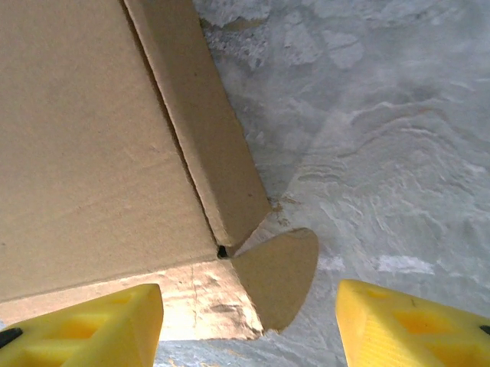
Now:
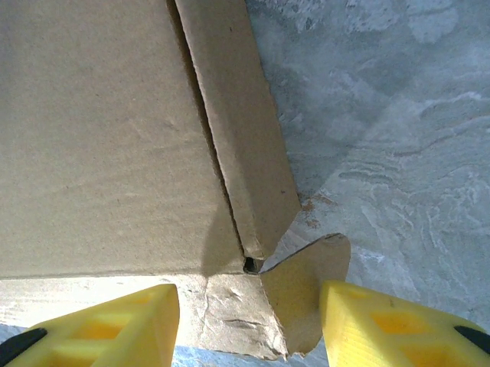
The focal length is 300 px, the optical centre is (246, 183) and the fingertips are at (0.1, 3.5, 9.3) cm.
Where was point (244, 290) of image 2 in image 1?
[220, 274]
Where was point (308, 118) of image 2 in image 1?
[267, 135]
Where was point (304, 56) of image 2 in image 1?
[258, 87]
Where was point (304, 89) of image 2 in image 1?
[262, 113]
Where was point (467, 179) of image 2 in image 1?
[395, 170]
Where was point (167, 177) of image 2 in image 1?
[154, 188]
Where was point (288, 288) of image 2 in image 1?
[257, 272]
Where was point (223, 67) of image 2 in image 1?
[188, 102]
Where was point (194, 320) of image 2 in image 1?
[188, 311]
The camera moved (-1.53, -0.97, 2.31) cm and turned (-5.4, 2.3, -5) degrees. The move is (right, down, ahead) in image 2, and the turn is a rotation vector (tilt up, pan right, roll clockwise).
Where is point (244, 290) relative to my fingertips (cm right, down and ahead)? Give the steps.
In image 1: (220, 274)
Lens distortion: small
Without the rotation = (220, 274) rotated by (5.4, -2.3, 5) degrees = (202, 241)
Shift in y = 241 - 290 = -49 px
Pixels from centre = 241 - 183 = 58 px
Depth = (focal length * move down - pixels from centre * move ahead) / shift = (300 * (-0.97) - 58 * 2.31) / (-49) = (-291 - 133.98) / (-49) = -424.98 / (-49) = 8.7 cm
Right of the camera = (x - centre x) * depth / focal length = (244 - 246) * 8.7 / 300 = -0.1 cm
Down from the camera = (y - centre y) * depth / focal length = (290 - 183) * 8.7 / 300 = 3.1 cm
From the fingertips = (right, down, depth) - fingertips = (-0.1, 3.1, 8.7) - (0.1, 3.5, 9.3) = (-0.2, -0.4, -0.6) cm
Would closing now pinch that exact spot? yes
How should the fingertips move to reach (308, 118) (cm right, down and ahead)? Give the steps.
In image 1: (267, 135)
Lens distortion: small
Without the rotation = (267, 135) rotated by (5.4, -2.3, 5) degrees = (261, 107)
Shift in x = 261 - 308 = -47 px
Pixels from centre = 261 - 246 = 15 px
Depth = (focal length * move right - pixels from centre * move ahead) / shift = (300 * (-1.53) - 15 * 2.31) / (-47) = (-459 - 34.65) / (-47) = -493.65 / (-47) = 10.5 cm
Right of the camera = (x - centre x) * depth / focal length = (308 - 246) * 10.5 / 300 = 2.2 cm
Down from the camera = (y - centre y) * depth / focal length = (118 - 183) * 10.5 / 300 = -2.3 cm
From the fingertips = (right, down, depth) - fingertips = (2.2, -2.3, 10.5) - (0.1, 3.5, 9.3) = (2.1, -5.8, 1.2) cm
Would closing now pinch that exact spot? no
